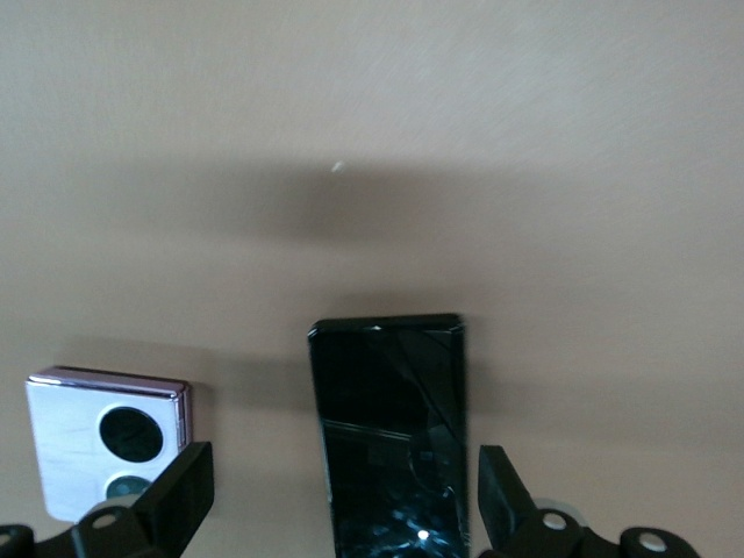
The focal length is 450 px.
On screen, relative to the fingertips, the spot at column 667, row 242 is higher.
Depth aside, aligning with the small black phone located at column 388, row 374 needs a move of 1.6 cm to the right and 1.8 cm up.
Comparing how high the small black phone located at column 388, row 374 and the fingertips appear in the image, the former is higher.
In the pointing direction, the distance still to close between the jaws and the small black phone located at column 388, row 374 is 3.9 cm.
